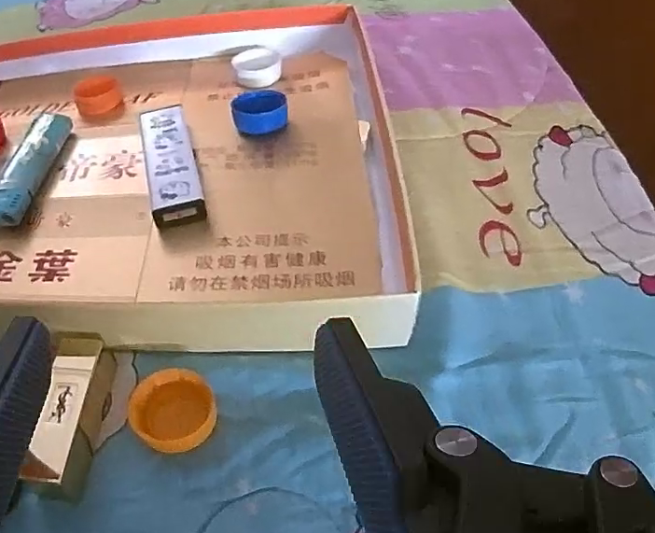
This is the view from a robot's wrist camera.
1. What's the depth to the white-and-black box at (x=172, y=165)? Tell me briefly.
Looks like 0.267 metres.
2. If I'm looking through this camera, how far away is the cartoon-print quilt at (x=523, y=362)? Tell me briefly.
Close to 0.214 metres.
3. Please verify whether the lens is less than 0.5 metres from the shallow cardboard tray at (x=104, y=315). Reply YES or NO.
YES
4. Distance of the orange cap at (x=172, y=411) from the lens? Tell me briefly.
It's about 0.194 metres away.
